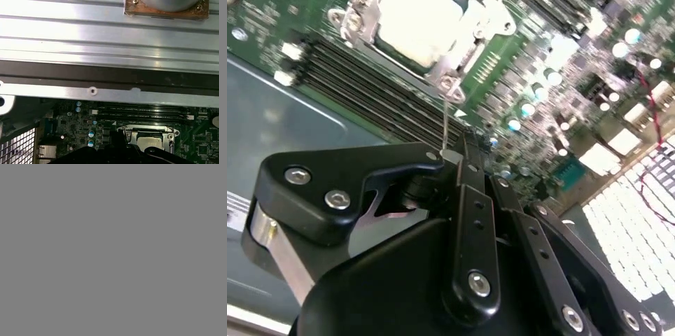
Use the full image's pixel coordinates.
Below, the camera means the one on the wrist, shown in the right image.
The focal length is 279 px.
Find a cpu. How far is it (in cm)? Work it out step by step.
Location: (417, 29)
Edges: (378, 33), (457, 33)
Size in pixels = 457 - 378 = 79 px
True size ≈ 4.9 cm
Depth = focal length × true size / size in pixels = 279 × 4.9 / 79 = 17.3 cm
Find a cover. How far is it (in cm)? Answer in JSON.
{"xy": [461, 52], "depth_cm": 17.9}
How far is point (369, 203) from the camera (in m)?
0.09
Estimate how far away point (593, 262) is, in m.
0.10
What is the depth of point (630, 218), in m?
0.17
